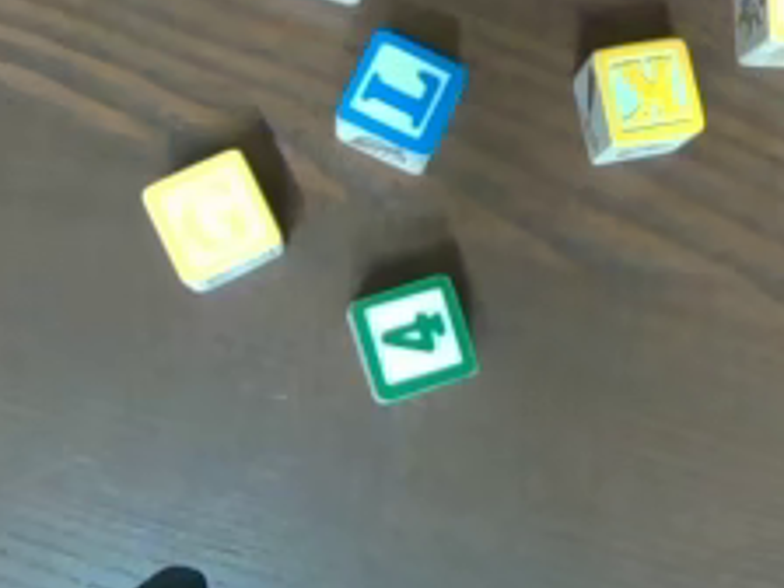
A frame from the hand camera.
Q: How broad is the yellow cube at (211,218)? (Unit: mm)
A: 29
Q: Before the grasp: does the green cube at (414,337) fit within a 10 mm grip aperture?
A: No
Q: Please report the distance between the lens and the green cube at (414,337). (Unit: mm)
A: 325
